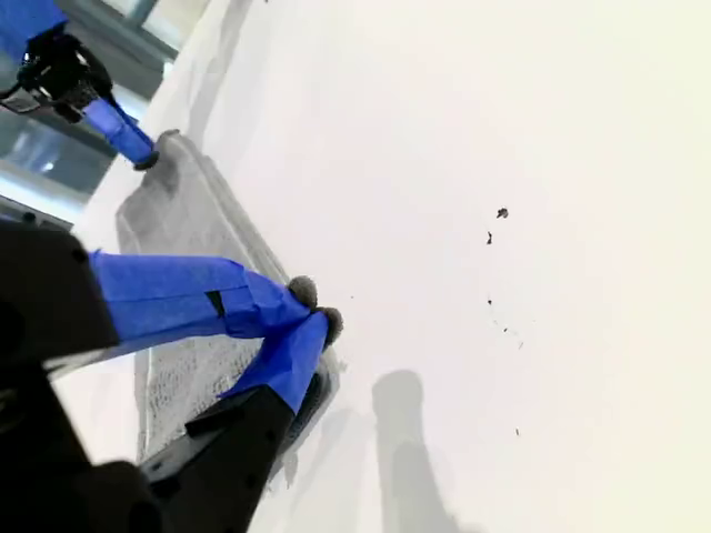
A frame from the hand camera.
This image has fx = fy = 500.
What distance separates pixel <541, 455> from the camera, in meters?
0.115 meters.

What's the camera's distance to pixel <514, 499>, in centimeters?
11.6 centimeters.

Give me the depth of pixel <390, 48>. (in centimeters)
24.5 centimeters.

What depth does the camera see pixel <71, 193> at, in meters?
2.319 meters.

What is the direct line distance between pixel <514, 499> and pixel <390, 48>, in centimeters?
20.6 centimeters.

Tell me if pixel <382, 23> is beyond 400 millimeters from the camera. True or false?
False.

